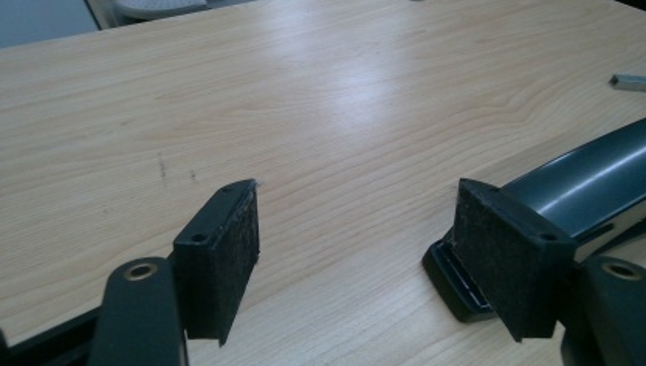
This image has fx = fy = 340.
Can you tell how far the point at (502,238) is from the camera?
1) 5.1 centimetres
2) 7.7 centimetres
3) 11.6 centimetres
2
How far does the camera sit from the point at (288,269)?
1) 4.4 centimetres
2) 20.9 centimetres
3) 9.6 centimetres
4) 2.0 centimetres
2
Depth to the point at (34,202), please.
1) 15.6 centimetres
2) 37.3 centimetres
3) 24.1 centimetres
3
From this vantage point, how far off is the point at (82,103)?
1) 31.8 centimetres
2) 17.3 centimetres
1
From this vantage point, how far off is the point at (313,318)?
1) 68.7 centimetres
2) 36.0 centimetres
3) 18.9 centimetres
3
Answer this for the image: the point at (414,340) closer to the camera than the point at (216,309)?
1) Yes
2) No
2
